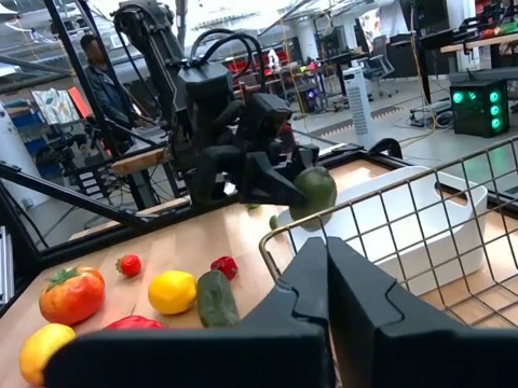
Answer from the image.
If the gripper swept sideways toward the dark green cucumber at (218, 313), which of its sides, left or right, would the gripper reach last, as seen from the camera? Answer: Left
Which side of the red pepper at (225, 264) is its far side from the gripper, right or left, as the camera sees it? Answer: Left
